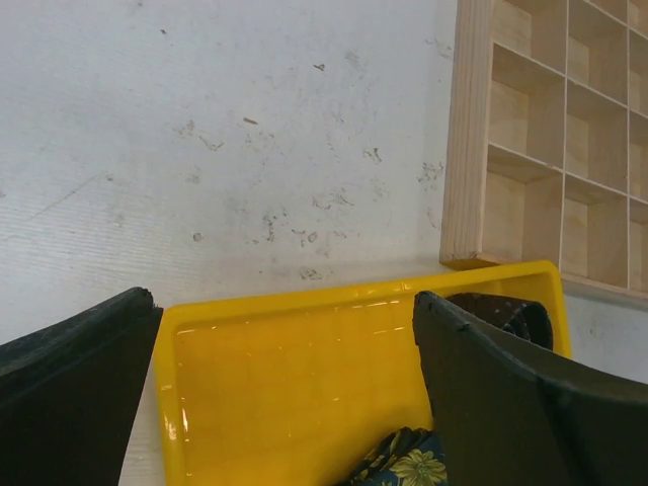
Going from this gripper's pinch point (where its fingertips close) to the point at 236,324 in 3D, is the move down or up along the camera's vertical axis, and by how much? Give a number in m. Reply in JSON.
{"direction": "down", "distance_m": 0.046}

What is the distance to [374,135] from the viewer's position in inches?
16.83

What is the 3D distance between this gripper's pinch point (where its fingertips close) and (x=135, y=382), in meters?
0.053

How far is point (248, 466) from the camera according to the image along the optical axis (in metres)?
0.334

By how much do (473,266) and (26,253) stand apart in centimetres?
37.7

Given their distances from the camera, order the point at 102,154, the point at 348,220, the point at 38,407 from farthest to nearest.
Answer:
the point at 348,220 > the point at 102,154 > the point at 38,407

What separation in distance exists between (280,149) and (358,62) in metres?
0.128

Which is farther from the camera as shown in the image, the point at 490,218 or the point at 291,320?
the point at 490,218

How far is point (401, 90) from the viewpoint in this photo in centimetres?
45.0

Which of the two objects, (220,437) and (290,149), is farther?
(290,149)

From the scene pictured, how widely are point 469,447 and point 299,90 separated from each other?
0.352m

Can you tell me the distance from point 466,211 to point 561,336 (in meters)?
0.147

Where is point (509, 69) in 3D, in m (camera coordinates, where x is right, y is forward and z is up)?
(0.200, 0.486, 0.188)

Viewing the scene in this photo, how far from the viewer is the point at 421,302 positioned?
0.471 feet

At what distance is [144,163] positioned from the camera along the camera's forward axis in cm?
32.6

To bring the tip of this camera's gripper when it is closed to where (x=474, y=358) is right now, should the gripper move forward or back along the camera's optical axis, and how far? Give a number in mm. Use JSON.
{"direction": "back", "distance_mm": 50}

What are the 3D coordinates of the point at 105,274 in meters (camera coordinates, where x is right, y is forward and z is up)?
(-0.157, 0.305, -0.023)

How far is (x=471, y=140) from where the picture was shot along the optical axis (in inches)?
17.13

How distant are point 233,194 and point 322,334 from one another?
0.459 ft

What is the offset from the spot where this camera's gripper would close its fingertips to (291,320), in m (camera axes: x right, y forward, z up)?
(-0.014, 0.216, -0.046)

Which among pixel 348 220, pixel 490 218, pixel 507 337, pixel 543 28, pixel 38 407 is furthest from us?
pixel 543 28

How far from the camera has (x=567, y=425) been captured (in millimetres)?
65

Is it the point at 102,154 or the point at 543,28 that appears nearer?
the point at 102,154

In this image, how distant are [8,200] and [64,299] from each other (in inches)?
3.00

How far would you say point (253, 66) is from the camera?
1.240 feet

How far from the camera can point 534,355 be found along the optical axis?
0.090 meters

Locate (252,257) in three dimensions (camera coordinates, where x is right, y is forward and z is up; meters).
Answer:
(-0.059, 0.357, -0.012)
